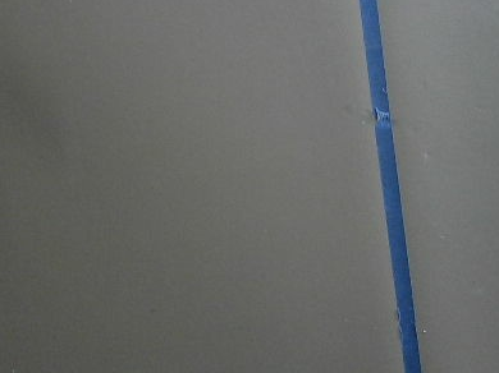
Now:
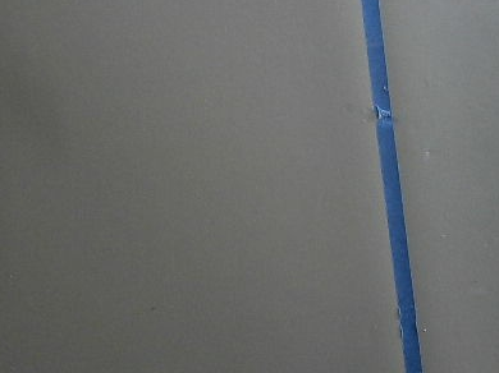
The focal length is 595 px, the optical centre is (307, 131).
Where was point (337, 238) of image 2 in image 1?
[336, 239]
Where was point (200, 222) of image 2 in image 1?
[199, 224]
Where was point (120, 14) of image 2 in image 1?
[119, 17]
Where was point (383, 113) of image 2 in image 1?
[381, 114]
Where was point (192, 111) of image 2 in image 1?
[191, 114]
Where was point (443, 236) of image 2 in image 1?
[442, 238]
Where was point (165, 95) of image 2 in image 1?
[164, 97]
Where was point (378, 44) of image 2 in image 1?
[376, 46]
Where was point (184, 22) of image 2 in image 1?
[183, 24]
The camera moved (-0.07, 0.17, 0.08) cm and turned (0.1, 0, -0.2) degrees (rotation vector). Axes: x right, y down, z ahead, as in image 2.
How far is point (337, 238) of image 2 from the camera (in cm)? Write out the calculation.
Match in image 1: (336, 239)
Lens distortion: small
Corrected for the turn = (336, 239) rotated by (-0.1, 0, 0.2) degrees = (336, 240)
Shift in y = 240 - 238 = 2 px, too small to triangulate
Depth ≈ 35.1 cm
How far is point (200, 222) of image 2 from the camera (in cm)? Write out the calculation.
Match in image 1: (199, 224)
Lens distortion: small
Corrected for the turn = (199, 224) rotated by (-0.1, 0, 0.2) degrees = (199, 225)
Shift in y = 225 - 222 = 3 px, too small to triangulate
Depth ≈ 35.1 cm
